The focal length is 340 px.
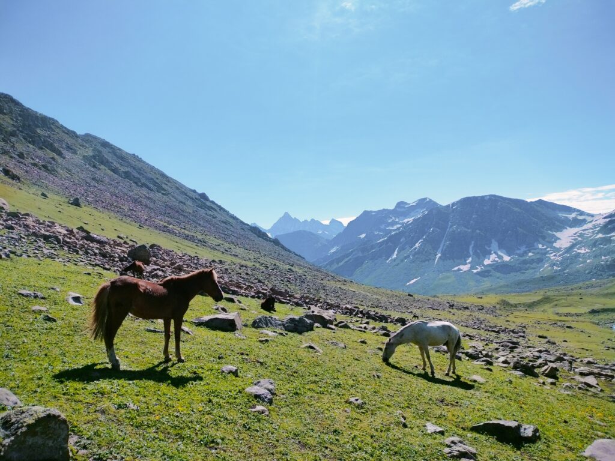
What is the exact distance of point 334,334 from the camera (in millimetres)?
27328

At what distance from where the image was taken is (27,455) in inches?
260

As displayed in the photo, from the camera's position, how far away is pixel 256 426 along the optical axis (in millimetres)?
10367

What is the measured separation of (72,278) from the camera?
24.2 m

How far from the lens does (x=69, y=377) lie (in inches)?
408

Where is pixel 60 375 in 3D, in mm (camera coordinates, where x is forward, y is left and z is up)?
(10359, 7502, -4403)

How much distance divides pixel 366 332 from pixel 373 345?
265 inches

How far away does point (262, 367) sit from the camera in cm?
1543

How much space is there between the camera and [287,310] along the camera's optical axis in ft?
125

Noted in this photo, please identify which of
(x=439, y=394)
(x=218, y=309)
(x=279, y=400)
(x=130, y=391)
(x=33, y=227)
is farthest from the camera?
(x=33, y=227)

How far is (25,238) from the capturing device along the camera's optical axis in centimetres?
3209

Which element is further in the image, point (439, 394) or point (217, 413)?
point (439, 394)

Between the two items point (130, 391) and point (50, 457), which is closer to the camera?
point (50, 457)

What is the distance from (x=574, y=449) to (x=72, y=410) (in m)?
18.0

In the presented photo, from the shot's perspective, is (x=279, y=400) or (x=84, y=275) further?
(x=84, y=275)

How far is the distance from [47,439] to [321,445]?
7023 millimetres

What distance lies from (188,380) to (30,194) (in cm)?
7335

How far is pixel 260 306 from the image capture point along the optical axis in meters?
35.1

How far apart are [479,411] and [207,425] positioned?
41.3ft

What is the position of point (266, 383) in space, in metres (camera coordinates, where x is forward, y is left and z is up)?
(13.21, 1.59, -5.94)

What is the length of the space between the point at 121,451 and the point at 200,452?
1831mm

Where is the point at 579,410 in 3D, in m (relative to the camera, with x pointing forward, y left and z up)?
(19.45, -15.53, -10.29)

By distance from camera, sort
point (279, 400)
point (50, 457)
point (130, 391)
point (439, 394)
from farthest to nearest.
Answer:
point (439, 394), point (279, 400), point (130, 391), point (50, 457)
